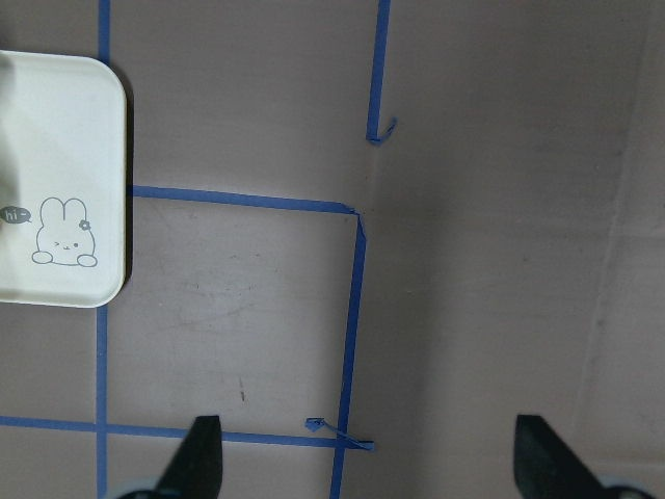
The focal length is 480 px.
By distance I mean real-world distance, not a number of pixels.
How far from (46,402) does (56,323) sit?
0.08m

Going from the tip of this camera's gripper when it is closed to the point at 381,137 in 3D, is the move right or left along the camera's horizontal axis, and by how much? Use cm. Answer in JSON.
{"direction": "right", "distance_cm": 3.0}

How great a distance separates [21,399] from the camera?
1.556 ft

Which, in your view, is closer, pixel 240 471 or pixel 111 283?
pixel 111 283

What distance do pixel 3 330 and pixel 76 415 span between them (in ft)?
0.35

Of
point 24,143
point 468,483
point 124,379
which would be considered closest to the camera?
point 24,143

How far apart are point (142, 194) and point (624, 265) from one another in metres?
0.46

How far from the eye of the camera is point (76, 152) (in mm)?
432

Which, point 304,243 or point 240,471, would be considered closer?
point 304,243

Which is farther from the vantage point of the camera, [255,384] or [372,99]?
[255,384]

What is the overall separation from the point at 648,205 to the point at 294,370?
0.38 m

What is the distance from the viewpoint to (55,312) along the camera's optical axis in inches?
18.07

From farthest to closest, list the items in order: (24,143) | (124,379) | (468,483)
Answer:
(468,483)
(124,379)
(24,143)

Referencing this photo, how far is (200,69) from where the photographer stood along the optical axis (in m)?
0.42

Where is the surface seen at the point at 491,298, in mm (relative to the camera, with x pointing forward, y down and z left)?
(470, 46, -153)

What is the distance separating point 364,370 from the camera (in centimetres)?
47.9

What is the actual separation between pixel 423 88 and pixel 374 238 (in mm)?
142

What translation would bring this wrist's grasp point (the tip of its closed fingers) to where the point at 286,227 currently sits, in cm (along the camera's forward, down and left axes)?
(29.1, -8.0, 5.8)

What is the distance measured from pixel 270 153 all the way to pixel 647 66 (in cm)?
35.1

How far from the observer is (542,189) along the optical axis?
1.484ft

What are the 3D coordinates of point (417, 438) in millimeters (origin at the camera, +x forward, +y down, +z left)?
(494, 191, -84)

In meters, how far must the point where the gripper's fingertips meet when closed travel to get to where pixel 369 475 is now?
0.38

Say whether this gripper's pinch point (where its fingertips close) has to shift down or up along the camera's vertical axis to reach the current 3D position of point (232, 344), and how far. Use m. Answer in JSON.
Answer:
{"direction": "down", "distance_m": 0.033}

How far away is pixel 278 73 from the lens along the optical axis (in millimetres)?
427

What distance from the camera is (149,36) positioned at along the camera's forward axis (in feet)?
1.37

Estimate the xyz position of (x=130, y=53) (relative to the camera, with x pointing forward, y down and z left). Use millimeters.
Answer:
(420, -173, 179)

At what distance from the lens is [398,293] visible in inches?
18.35
